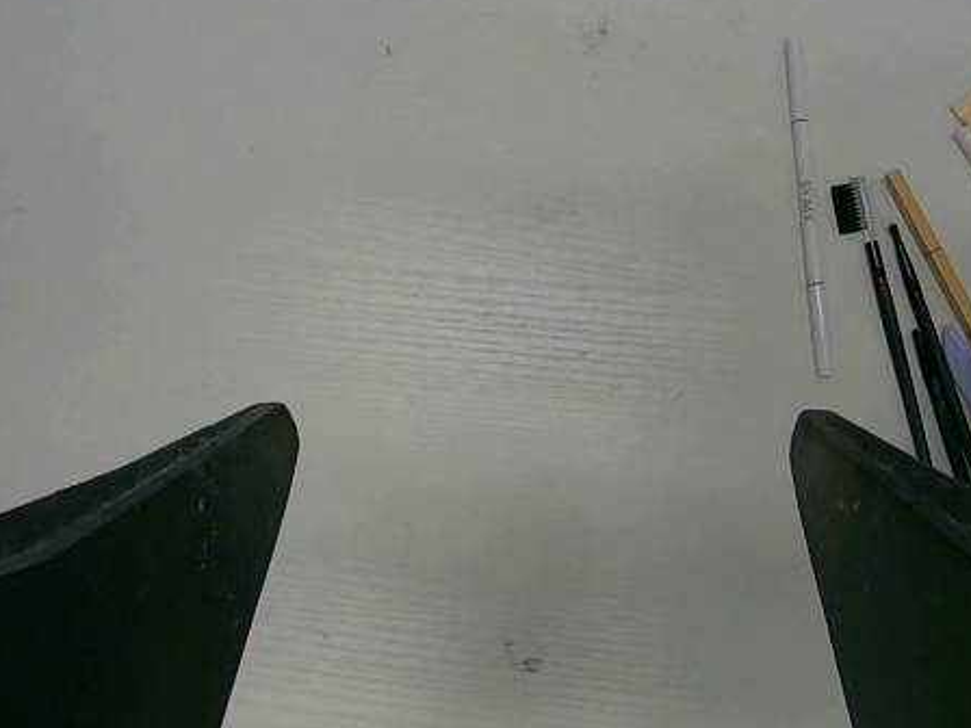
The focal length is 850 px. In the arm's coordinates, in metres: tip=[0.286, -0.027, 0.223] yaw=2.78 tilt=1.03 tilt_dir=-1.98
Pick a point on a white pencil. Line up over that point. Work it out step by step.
White pencil: at (792, 44)
Going straight down, the gripper lands at: (521, 441)
Offset right in the picture ≈ 0.119 m
Offset up in the picture ≈ 0.178 m
Picture right, in the arm's axes = (cos(yaw), sin(yaw)) = (cos(2.78), sin(2.78)) = (-0.935, 0.354)
Picture up, in the arm's axes = (-sin(yaw), cos(yaw)) = (-0.354, -0.935)
Move = offset right · picture right + offset up · picture up = 0.119 · (-0.935, 0.354) + 0.178 · (-0.354, -0.935) = (-0.174, -0.124) m
Goal = tip + move = (0.286, -0.027) + (-0.174, -0.124) = (0.112, -0.151) m
Distance to move = √((-0.174)² + (-0.124)²) = 0.214 m
Lined up before the move (within 0.02 m)? 0.214 ≥ 0.02, so no
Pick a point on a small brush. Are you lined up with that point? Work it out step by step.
Small brush: at (850, 196)
Going straight down, the gripper lands at: (521, 441)
Offset right in the picture ≈ 0.143 m
Offset up in the picture ≈ 0.108 m
Picture right, in the arm's axes = (cos(yaw), sin(yaw)) = (cos(2.78), sin(2.78)) = (-0.935, 0.354)
Picture up, in the arm's axes = (-sin(yaw), cos(yaw)) = (-0.354, -0.935)
Move = offset right · picture right + offset up · picture up = 0.143 · (-0.935, 0.354) + 0.108 · (-0.354, -0.935) = (-0.172, -0.050) m
Goal = tip + move = (0.286, -0.027) + (-0.172, -0.050) = (0.114, -0.077) m
Distance to move = √((-0.172)² + (-0.050)²) = 0.179 m
Lined up (within 0.02 m)? 0.179 ≥ 0.02, so no
